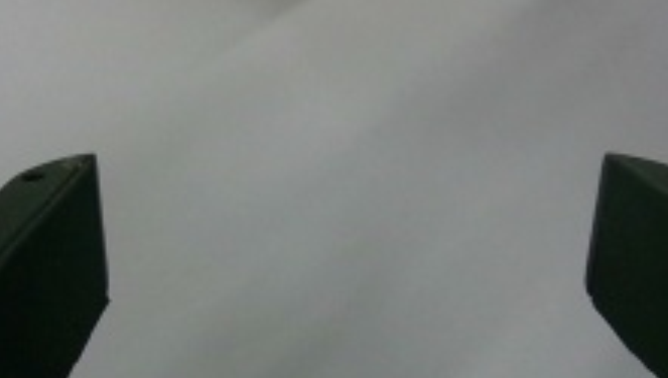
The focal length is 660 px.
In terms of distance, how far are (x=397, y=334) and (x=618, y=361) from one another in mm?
55

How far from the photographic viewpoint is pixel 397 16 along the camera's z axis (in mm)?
223

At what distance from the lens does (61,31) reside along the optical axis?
208 millimetres

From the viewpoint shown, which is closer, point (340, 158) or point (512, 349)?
point (512, 349)

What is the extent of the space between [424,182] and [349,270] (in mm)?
35

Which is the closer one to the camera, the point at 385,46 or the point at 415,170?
the point at 415,170

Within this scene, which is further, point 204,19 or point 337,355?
point 204,19

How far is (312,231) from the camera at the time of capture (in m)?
0.179

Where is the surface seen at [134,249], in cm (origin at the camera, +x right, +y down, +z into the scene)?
(-5.3, 1.6, 17.2)

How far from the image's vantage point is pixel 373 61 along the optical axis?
0.694ft

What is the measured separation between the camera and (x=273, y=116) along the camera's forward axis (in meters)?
0.198

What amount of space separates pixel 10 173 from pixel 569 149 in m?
0.163

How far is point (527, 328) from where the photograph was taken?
0.171 m

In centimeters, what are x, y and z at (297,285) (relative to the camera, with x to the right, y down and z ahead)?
(-1.0, 2.5, 17.1)

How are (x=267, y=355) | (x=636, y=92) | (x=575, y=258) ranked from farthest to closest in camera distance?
(x=636, y=92) → (x=575, y=258) → (x=267, y=355)

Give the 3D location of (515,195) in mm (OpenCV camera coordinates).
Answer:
(51, 1, 190)

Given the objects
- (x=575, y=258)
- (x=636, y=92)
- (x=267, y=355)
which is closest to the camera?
(x=267, y=355)

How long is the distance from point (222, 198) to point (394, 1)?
0.314ft

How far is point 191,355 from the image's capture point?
160 mm

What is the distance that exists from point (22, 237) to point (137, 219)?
104 mm

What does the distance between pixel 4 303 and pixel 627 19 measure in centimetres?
22.3

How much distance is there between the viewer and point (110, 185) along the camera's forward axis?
7.14 inches

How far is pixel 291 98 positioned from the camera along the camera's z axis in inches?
7.93
